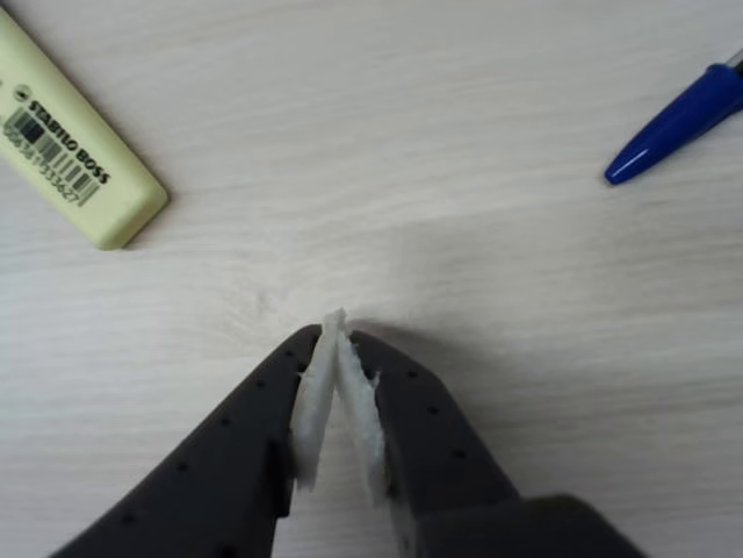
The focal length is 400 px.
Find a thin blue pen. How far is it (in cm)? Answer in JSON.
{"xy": [679, 117], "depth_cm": 10.9}
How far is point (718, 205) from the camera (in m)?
0.117
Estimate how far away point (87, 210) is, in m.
0.134
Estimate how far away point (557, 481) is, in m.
0.127
